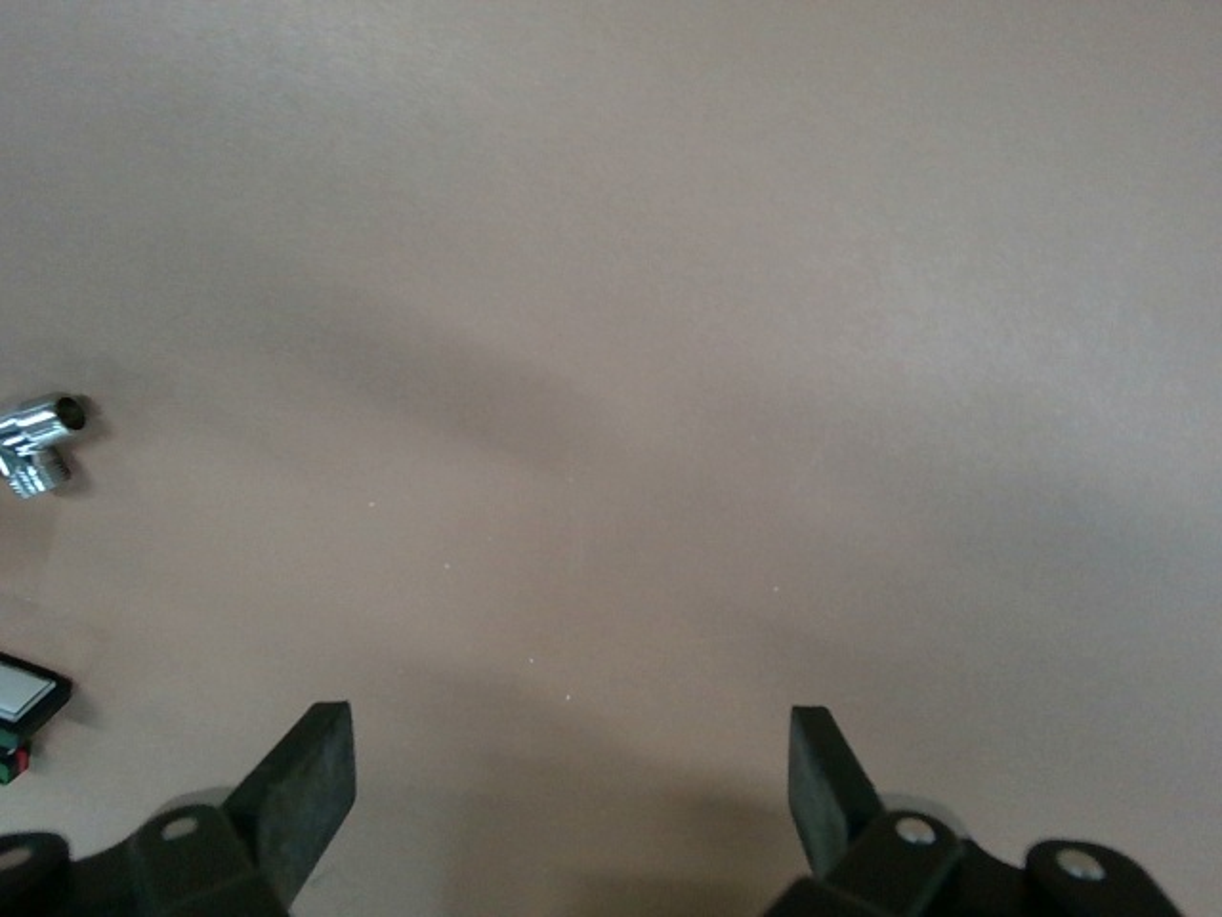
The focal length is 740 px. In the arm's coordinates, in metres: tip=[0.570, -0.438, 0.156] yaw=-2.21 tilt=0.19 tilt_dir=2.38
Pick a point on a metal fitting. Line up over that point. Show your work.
Metal fitting: at (44, 421)
Where the gripper would land: (601, 508)
Offset right in the image ≈ -0.223 m
Offset up in the image ≈ 0.046 m
Image right, in the arm's axes = (cos(yaw), sin(yaw)) = (cos(-2.21), sin(-2.21)) = (-0.597, -0.803)
Image up, in the arm's axes = (-sin(yaw), cos(yaw)) = (0.803, -0.597)
Move = offset right * image right + offset up * image up = -0.223 * (-0.597, -0.803) + 0.046 * (0.803, -0.597) = (0.170, 0.152) m
New position = tip + move = (0.570, -0.438) + (0.170, 0.152) = (0.740, -0.286) m
Length of the move = sqrt(0.170^2 + 0.152^2) = 0.228 m
Lined up before moving (within 0.02 m)? 0.228 >= 0.02, so no
